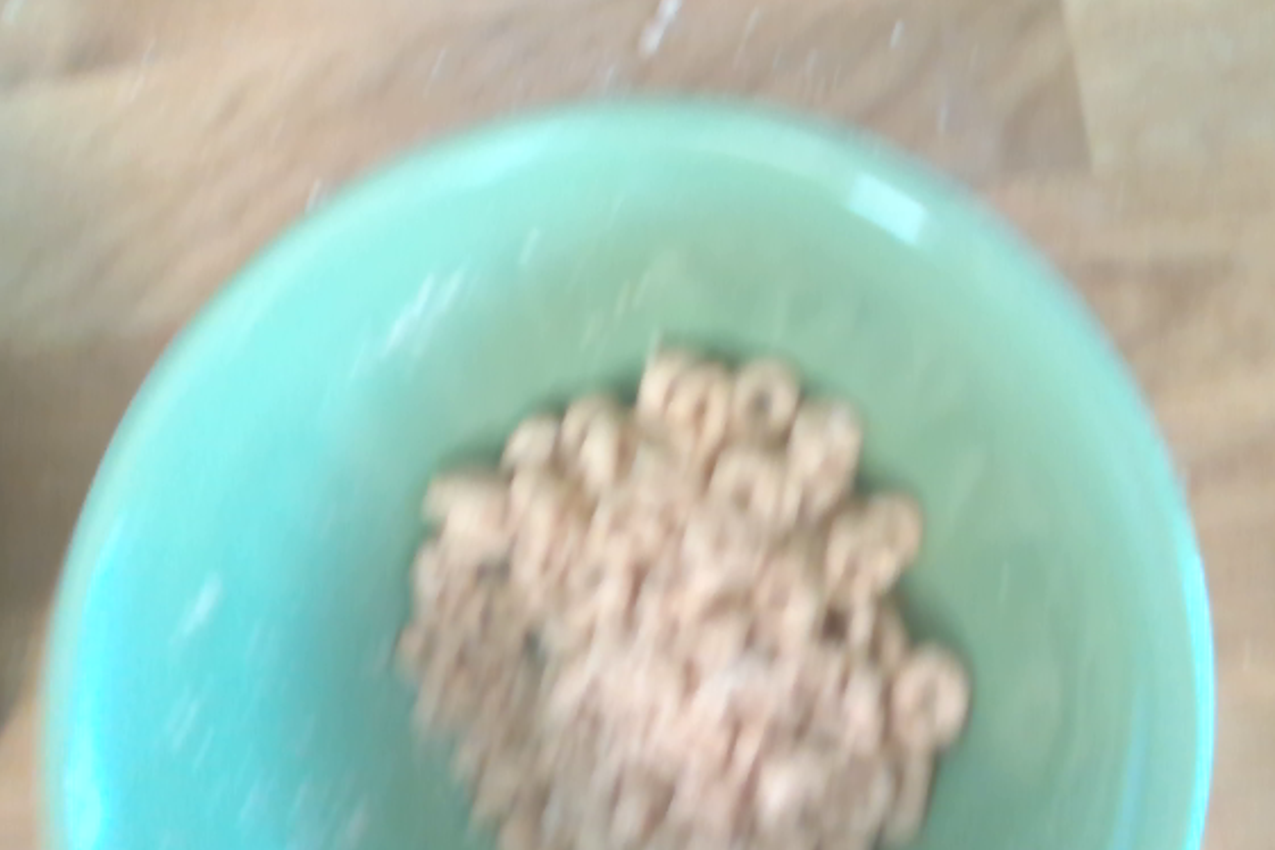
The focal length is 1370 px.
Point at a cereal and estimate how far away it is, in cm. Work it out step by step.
Position in the image: (692, 630)
Opposite edges: (470, 797), (918, 538)
Size in pixels = √((918 - 470)² + (797 - 538)²) = 517 px
Real size ≈ 8.9 cm
Depth = focal length × real size / size in pixels = 1370 × 8.9 / 517 = 23.6 cm
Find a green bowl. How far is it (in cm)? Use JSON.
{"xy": [282, 585], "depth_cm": 22.2}
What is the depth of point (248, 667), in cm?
21.7
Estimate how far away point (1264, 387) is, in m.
0.25
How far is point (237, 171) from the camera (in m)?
0.27
